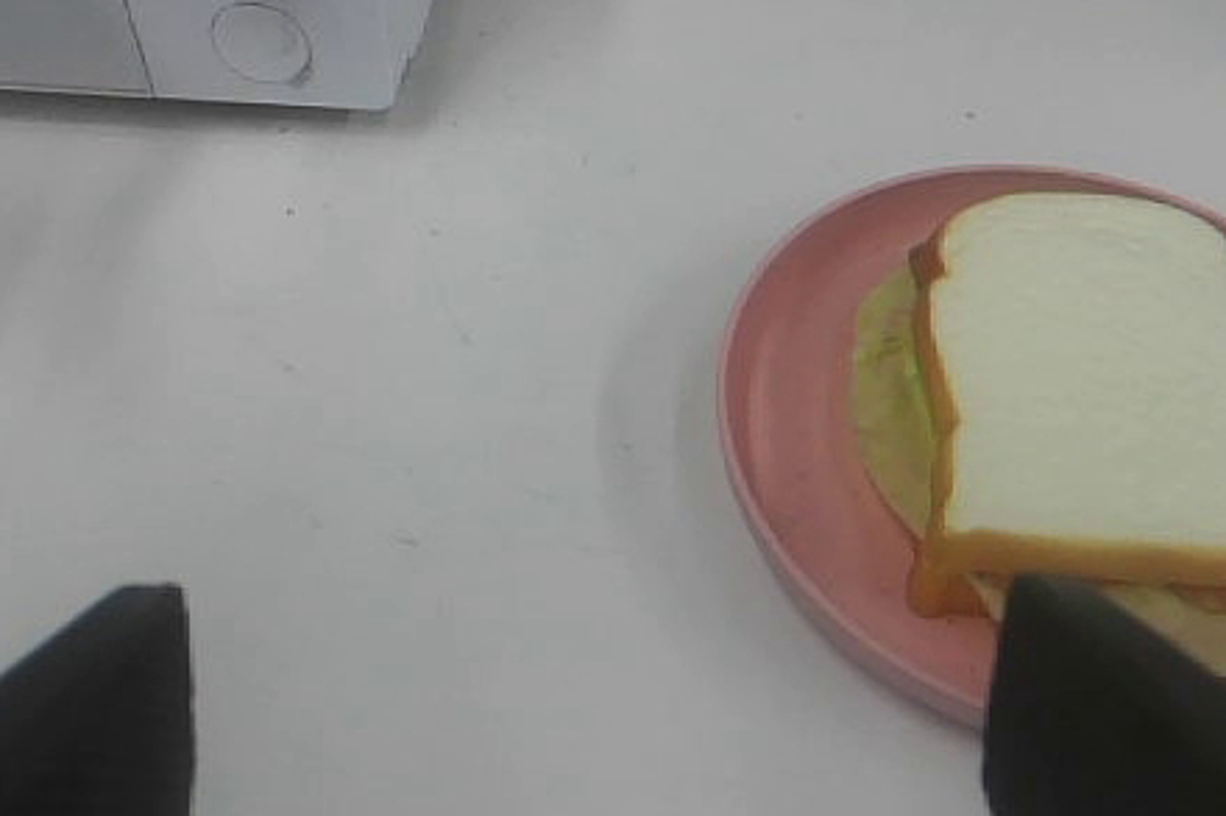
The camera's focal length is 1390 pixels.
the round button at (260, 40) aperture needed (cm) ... 3.4
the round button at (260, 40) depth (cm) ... 51.1
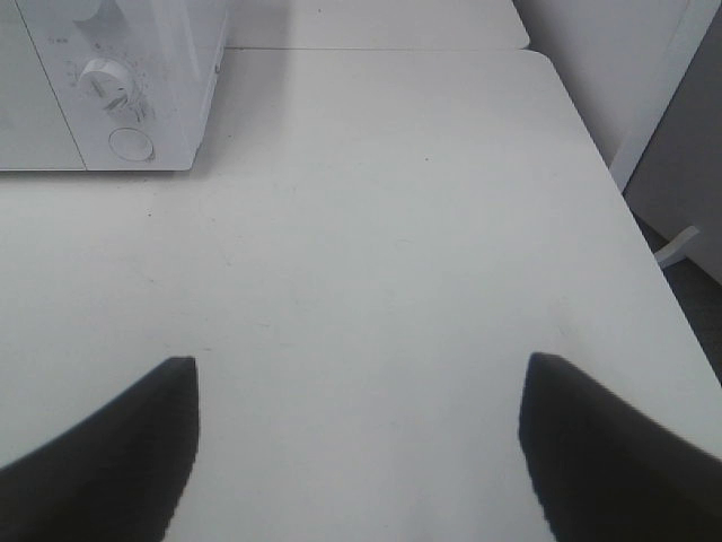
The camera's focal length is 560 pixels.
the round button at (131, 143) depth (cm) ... 48.9
